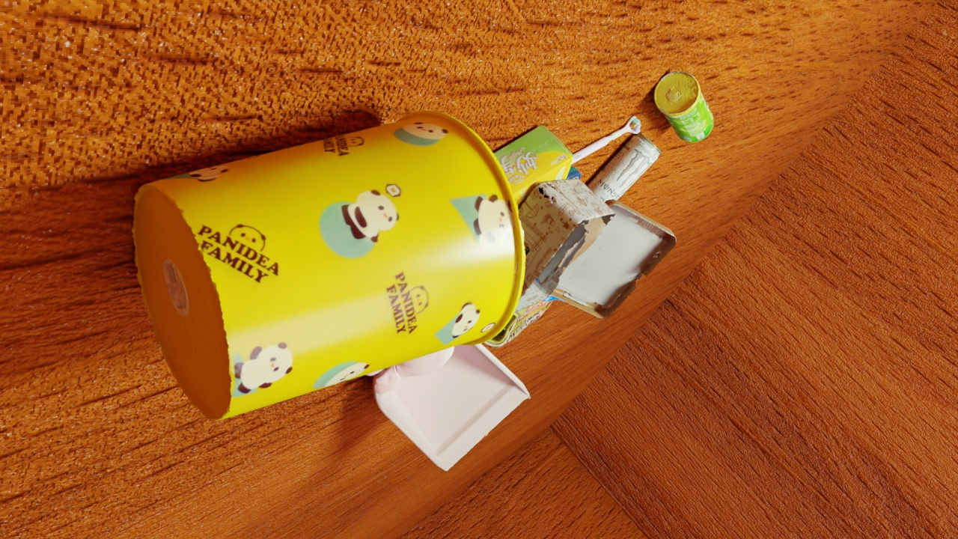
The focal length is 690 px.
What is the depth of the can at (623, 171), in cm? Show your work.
Edge pixels: (650, 140), (598, 197)
Real span across the line of sight ≈ 13.6 cm
Span in the image = sqrt((650 - 598)^2 + (197 - 140)^2) = 77 px
Distance = focal length * real span / span in the image = 690 * 13.6 / 77 = 121.9 cm
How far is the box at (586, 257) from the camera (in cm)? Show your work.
Edge pixels: (524, 242), (675, 242)
Real span across the line of sight ≈ 21.5 cm
Span in the image = 675 - 524 = 151 px
Distance = focal length * real span / span in the image = 690 * 21.5 / 151 = 98.2 cm
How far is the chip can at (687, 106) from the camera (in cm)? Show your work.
Edge pixels: (668, 73), (698, 141)
Real span across the line of sight ≈ 12.8 cm
Span in the image = sqrt((698 - 668)^2 + (141 - 73)^2) = 74 px
Distance = focal length * real span / span in the image = 690 * 12.8 / 74 = 119.4 cm
